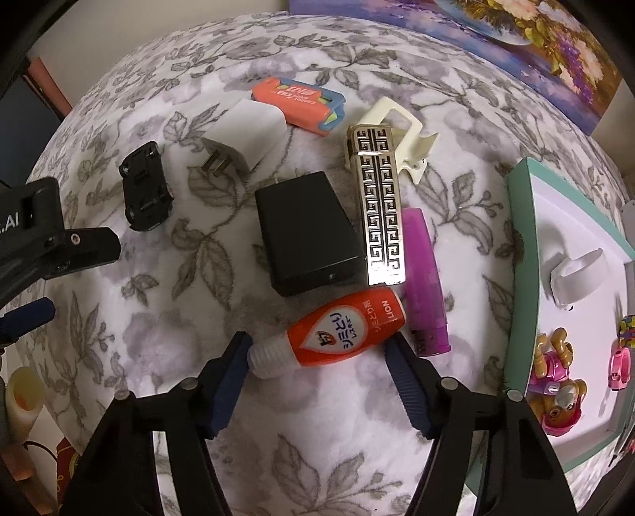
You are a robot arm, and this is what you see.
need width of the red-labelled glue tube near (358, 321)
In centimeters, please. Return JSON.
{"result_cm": 2.4}

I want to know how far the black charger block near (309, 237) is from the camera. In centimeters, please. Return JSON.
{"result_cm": 10.3}

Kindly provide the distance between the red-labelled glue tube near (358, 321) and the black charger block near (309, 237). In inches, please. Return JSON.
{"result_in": 1.6}

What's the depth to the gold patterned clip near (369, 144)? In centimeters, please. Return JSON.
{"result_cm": 10.1}

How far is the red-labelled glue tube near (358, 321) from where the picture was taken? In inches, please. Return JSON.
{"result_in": 3.9}

